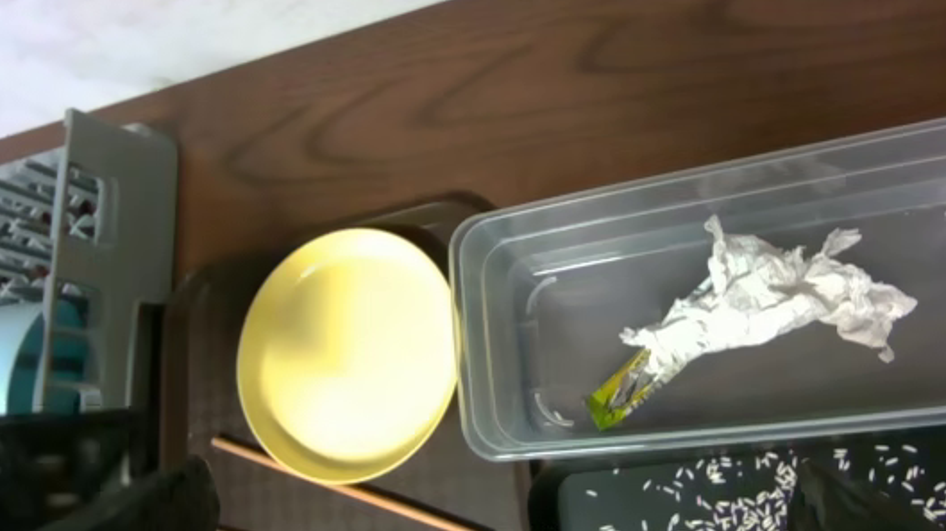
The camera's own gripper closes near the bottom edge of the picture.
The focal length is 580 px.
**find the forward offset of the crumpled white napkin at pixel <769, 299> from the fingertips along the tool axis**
21.3 centimetres

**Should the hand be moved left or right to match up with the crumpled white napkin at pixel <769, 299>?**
Right

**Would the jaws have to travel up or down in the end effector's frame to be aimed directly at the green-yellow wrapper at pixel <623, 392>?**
Down

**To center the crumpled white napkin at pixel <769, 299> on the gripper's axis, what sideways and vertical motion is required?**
Right: 14.7 centimetres, down: 6.0 centimetres

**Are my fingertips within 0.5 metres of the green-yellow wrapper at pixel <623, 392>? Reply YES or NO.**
YES

